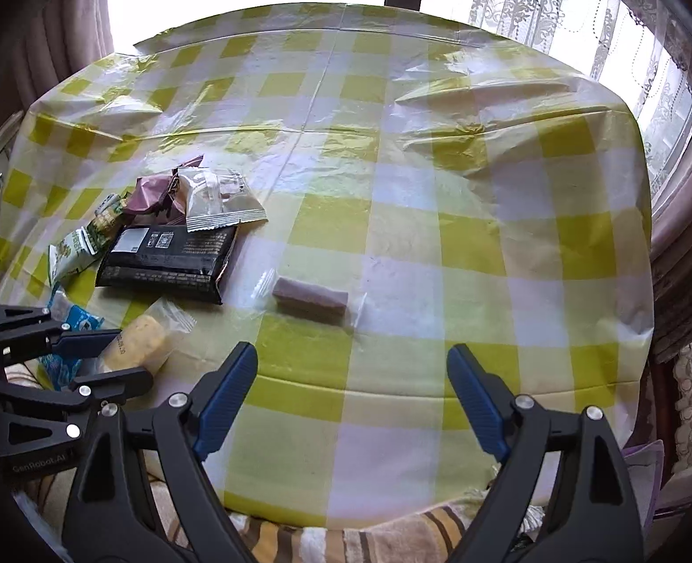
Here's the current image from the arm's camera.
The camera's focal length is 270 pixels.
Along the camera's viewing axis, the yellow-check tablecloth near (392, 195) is 22cm out.
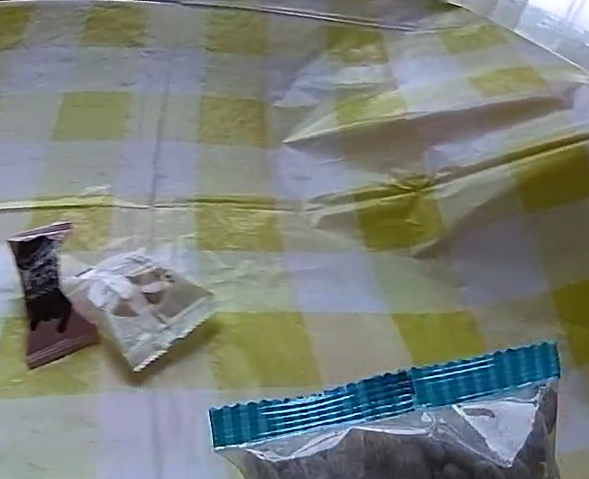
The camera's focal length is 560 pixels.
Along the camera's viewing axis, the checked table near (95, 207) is 36cm out.
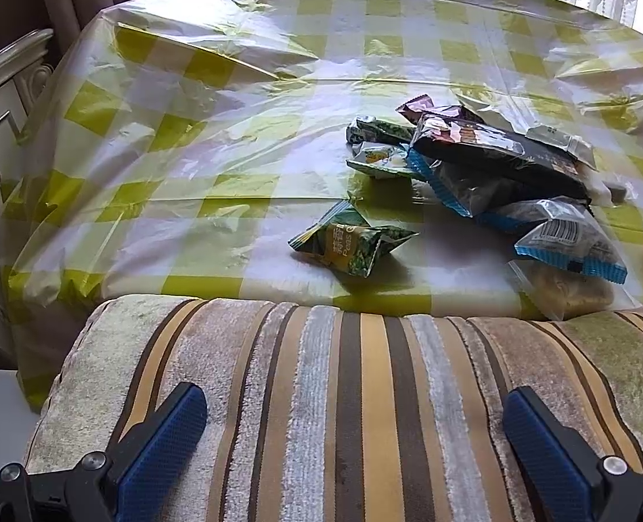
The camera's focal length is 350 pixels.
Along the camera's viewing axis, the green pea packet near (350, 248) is 20cm out.
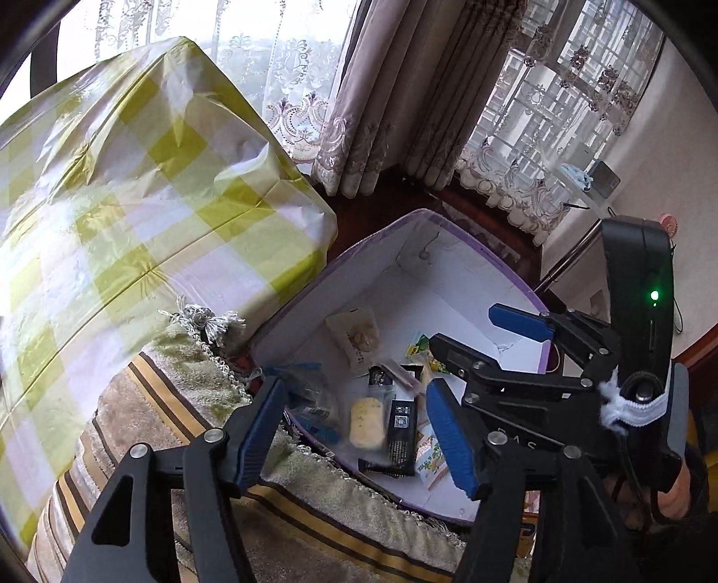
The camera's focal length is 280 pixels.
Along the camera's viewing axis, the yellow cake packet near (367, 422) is 28cm out.
